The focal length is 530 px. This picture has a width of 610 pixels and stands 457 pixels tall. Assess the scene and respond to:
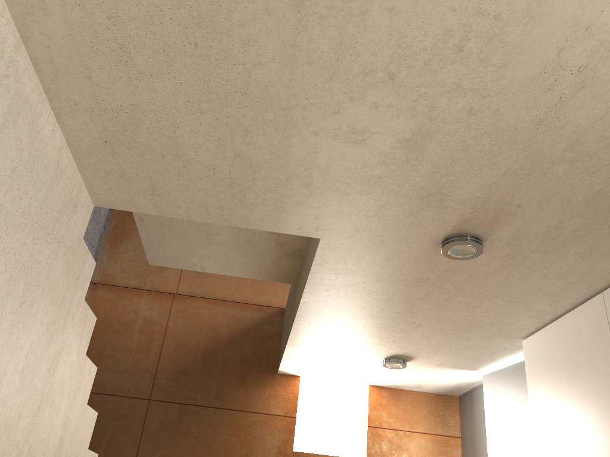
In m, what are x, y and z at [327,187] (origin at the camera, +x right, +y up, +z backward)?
(0.08, 0.15, -2.01)

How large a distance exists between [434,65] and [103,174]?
4.36ft

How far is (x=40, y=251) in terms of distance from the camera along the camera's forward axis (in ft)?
5.99

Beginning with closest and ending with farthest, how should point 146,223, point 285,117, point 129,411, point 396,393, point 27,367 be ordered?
point 285,117 < point 27,367 < point 146,223 < point 129,411 < point 396,393

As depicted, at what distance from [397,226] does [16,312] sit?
4.72ft

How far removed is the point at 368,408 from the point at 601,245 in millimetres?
2810

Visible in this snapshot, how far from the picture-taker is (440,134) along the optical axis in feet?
5.53

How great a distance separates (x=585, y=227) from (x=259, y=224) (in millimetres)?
1320

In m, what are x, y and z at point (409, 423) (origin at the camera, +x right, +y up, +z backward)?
(0.88, -1.65, -4.47)

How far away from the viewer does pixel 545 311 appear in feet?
9.28

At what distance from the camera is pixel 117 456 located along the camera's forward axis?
408 cm

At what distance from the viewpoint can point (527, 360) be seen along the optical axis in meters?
3.13

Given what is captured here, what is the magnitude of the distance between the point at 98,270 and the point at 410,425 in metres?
3.11

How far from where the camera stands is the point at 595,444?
7.93ft

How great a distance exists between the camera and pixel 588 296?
2.62 metres

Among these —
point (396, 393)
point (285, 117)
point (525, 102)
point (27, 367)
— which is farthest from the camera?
point (396, 393)

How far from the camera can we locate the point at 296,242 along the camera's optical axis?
10.0ft

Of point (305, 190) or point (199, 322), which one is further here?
point (199, 322)

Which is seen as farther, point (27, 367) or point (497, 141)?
point (27, 367)

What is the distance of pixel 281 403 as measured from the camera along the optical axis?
14.5ft

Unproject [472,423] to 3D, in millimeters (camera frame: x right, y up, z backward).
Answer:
(1352, -1578, -4267)

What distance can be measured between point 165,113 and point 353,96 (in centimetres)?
62

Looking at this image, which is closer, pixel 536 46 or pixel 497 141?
pixel 536 46
